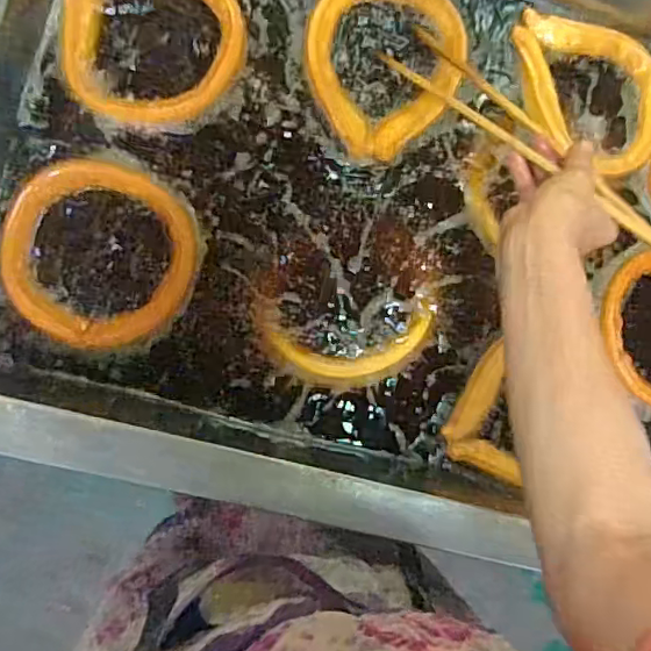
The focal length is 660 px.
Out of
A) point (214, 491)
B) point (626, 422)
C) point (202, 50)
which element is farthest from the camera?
point (202, 50)

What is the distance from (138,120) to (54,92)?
0.076 meters

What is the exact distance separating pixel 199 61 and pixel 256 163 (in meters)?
0.107

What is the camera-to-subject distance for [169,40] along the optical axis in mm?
609

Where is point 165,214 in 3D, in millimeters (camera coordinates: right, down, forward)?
(-141, -103, 605)

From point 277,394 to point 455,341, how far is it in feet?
0.581

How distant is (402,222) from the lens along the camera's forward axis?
62.8 cm

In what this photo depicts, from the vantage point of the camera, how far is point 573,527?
360mm

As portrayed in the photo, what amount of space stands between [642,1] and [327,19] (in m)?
0.332

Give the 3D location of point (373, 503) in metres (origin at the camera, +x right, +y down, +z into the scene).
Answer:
(0.043, 0.145, 0.552)

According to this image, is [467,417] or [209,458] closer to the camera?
[209,458]

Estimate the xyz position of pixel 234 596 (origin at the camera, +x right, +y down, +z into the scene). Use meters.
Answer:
(-0.069, 0.212, 0.541)

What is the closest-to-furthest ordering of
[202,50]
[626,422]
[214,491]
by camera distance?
[626,422]
[214,491]
[202,50]

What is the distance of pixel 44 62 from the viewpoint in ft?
1.982

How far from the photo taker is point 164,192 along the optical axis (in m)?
0.607

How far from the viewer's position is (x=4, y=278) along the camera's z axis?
23.35 inches

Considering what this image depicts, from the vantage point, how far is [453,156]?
63.0 cm

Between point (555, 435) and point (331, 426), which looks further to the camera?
point (331, 426)

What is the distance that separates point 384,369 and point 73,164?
334mm

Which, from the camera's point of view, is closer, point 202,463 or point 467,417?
point 202,463

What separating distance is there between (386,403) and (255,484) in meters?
0.148

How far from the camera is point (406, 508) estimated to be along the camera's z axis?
0.549 meters

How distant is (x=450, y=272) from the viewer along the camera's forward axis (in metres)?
0.630
